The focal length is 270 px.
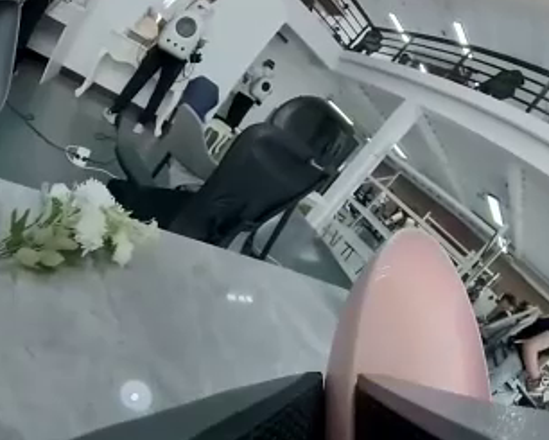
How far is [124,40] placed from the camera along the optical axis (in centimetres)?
242.2

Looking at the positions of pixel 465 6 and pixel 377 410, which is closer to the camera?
pixel 377 410

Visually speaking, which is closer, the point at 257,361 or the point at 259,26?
the point at 257,361

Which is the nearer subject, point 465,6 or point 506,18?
point 506,18

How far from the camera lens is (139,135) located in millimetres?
2722

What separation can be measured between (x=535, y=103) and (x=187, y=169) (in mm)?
3612

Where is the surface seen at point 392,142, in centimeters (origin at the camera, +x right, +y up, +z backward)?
(157.8, 110.0, -344.7)

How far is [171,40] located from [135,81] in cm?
52.1

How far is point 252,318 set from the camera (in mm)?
512

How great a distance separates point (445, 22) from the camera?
13.030 ft

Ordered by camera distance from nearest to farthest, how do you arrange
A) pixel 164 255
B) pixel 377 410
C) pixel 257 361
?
1. pixel 377 410
2. pixel 257 361
3. pixel 164 255

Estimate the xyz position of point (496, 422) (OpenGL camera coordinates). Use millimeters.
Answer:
(54, -53, -43)

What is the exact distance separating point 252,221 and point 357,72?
4406 mm

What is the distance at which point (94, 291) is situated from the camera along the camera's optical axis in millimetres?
354

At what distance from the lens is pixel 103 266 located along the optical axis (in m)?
0.399

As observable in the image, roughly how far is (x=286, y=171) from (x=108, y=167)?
5.630 ft

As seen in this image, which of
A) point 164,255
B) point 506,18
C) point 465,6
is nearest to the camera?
point 164,255

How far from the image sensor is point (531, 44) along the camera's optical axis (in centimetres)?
278.6

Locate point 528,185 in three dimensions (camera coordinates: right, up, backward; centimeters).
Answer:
(340.3, 55.5, -269.5)

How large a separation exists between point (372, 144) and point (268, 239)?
7.345 feet

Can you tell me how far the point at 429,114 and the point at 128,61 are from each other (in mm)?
3637

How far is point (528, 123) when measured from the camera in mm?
1973

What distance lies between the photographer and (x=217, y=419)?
0.067m
